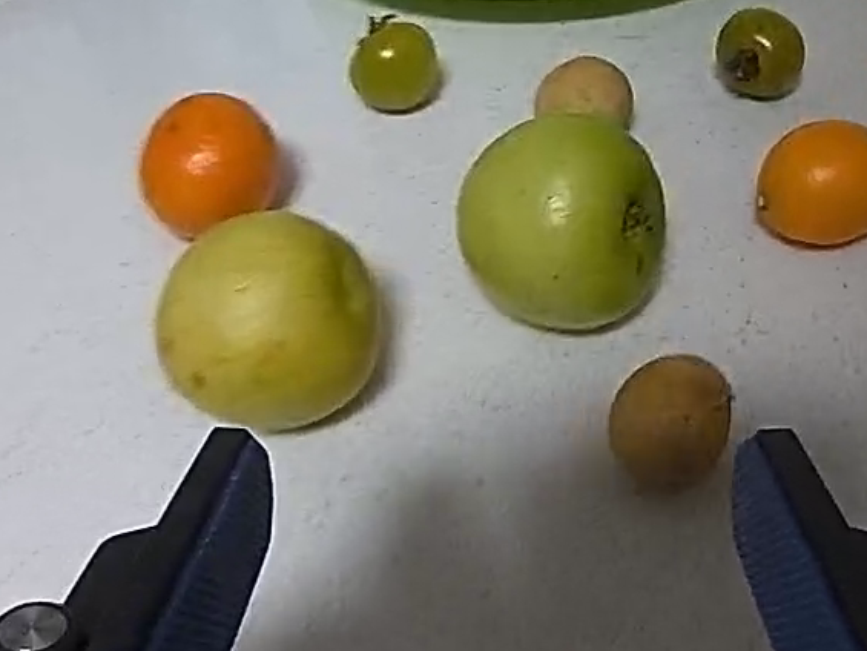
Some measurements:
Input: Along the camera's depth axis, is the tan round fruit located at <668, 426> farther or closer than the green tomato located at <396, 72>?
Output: closer
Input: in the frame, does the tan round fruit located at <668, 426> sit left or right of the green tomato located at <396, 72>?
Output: right
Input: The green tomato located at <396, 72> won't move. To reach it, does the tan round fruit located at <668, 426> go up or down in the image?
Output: up
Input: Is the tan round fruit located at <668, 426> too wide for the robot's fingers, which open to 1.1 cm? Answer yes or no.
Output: yes
